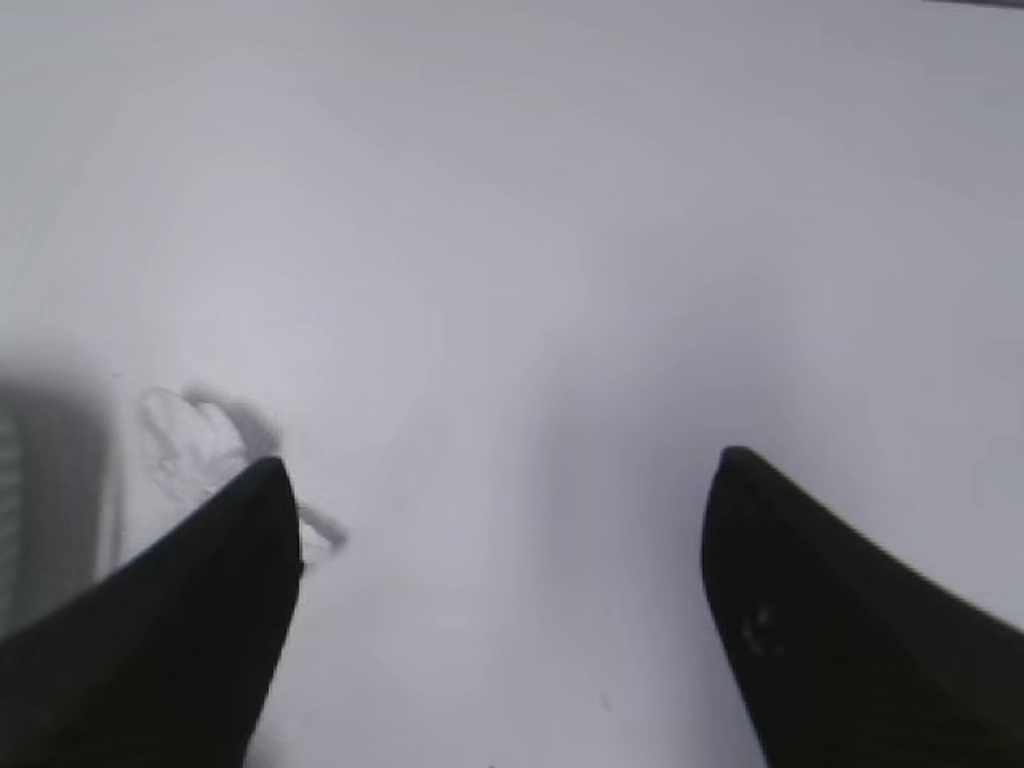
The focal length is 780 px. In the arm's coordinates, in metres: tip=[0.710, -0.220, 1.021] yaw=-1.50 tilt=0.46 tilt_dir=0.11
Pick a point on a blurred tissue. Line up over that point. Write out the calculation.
Blurred tissue: at (200, 440)
Going straight down, the gripper lands at: (510, 427)
Error right in the picture: about -0.130 m
Error up in the picture: about -0.003 m
Picture right, in the arm's axes = (cos(yaw), sin(yaw)) = (cos(-1.50), sin(-1.50)) = (0.071, -0.997)
Picture up, in the arm's axes = (-sin(yaw), cos(yaw)) = (0.997, 0.071)
Move = error right * picture right + error up * picture up = -0.130 * (0.071, -0.997) + (-0.003) * (0.997, 0.071) = (-0.012, 0.129) m
Target = tip + move = (0.710, -0.220) + (-0.012, 0.129) = (0.698, -0.091) m
Length of the move = sqrt((-0.012)^2 + 0.129^2) = 0.130 m
Already lined up (within 0.02 m)? 0.130 >= 0.02, so no
